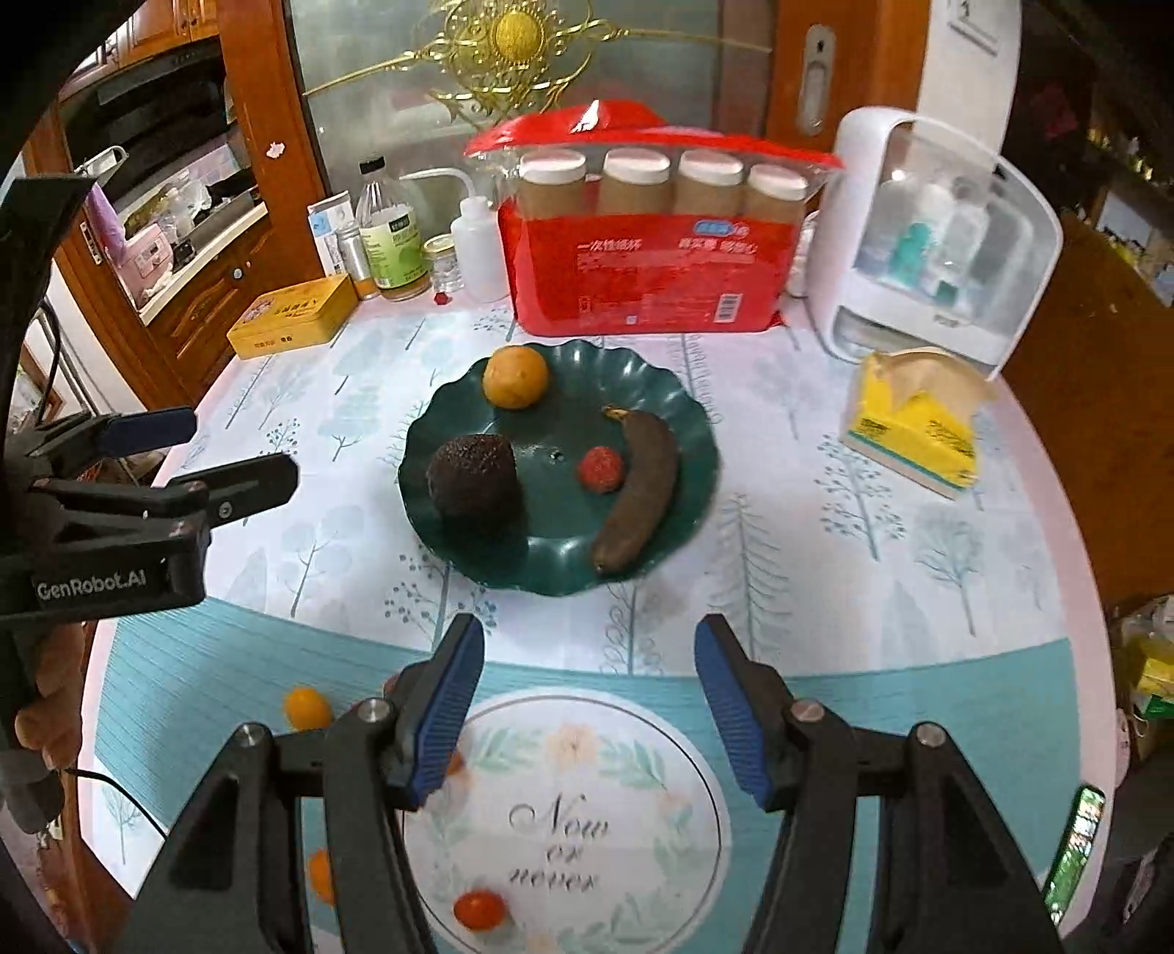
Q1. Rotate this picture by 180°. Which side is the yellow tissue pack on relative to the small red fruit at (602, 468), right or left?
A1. left

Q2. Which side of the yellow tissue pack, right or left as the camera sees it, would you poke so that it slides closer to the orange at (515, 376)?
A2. right

